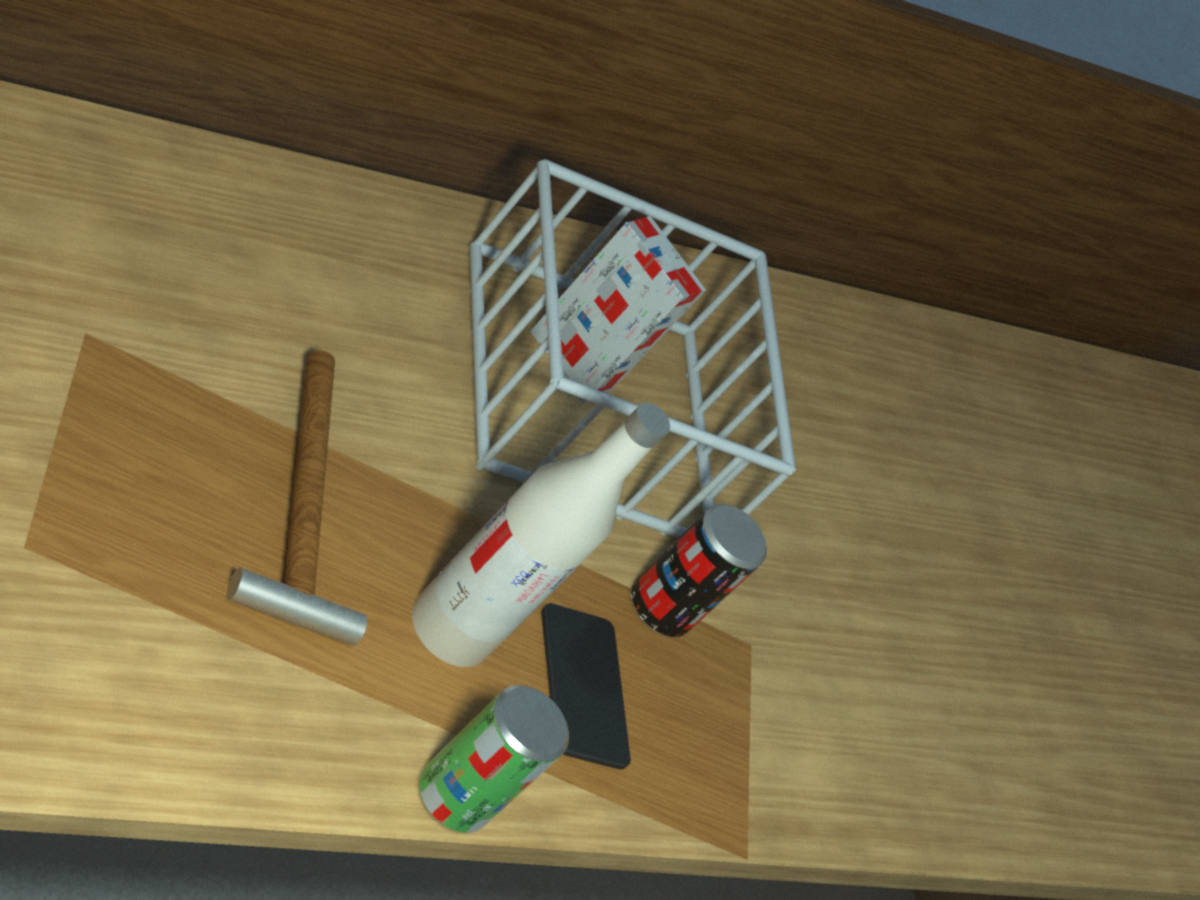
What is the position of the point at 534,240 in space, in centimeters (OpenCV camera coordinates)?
(-6.2, -19.8, 240.4)

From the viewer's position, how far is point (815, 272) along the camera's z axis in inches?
110.81

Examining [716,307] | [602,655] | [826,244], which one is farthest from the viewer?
[826,244]

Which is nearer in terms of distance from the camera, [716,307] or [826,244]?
[716,307]

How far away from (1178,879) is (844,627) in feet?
1.358

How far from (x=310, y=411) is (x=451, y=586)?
0.674ft

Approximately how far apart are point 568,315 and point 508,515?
1.324ft

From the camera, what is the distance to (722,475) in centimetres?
226.2

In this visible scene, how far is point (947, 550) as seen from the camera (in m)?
2.552

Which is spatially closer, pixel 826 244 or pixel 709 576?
pixel 709 576

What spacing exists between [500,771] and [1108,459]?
3.708 feet

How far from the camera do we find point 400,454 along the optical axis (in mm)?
2190

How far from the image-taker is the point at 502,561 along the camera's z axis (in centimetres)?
199.7

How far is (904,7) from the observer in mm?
2498

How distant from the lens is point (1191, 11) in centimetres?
563.2

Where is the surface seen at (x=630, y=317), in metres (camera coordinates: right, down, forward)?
(0.028, -0.120, 2.306)

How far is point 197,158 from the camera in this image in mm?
2267
